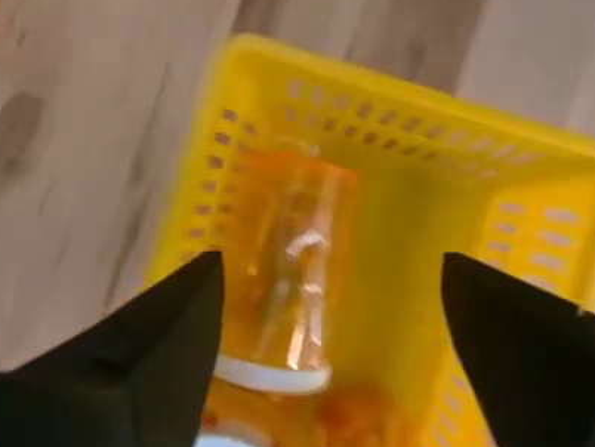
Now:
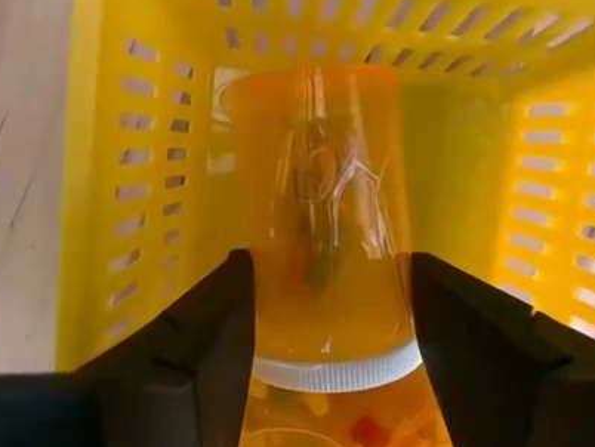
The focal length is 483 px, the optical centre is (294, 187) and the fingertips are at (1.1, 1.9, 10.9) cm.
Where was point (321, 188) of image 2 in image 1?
[288, 243]
